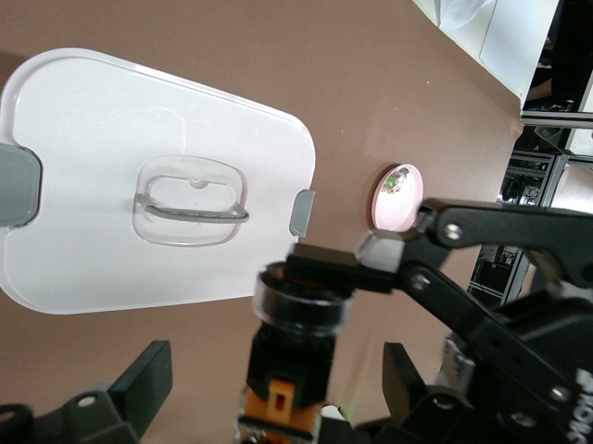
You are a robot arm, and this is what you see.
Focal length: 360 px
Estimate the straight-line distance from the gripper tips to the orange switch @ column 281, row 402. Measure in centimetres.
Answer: The orange switch @ column 281, row 402 is 3.8 cm away.
